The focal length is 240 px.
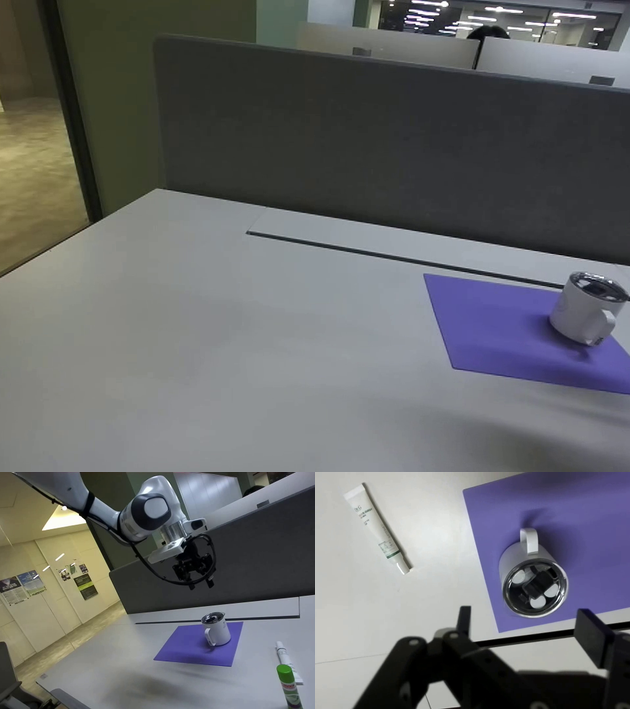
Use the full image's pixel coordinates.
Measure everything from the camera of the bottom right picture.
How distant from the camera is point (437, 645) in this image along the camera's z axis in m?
0.119

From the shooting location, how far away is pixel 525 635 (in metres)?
0.464

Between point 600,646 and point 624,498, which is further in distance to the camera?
point 624,498

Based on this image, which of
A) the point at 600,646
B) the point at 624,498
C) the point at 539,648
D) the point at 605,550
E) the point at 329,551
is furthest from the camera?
the point at 539,648

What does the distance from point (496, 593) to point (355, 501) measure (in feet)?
0.854

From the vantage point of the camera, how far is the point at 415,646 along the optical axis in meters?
0.109

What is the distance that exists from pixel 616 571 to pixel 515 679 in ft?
1.284

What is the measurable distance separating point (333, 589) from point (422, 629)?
17.2 centimetres

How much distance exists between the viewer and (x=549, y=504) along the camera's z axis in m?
0.356

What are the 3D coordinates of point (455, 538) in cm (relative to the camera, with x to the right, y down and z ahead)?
(-2.7, -8.3, 38.7)

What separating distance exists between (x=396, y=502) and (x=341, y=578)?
6.63 inches

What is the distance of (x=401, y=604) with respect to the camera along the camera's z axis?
1.453ft

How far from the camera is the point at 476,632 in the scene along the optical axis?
1.518ft

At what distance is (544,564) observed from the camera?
11.59 inches

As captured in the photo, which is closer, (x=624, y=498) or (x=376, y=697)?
(x=376, y=697)

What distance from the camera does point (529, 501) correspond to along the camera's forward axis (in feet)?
1.166

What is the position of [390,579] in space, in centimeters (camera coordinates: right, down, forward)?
(-14.2, -1.8, 42.2)
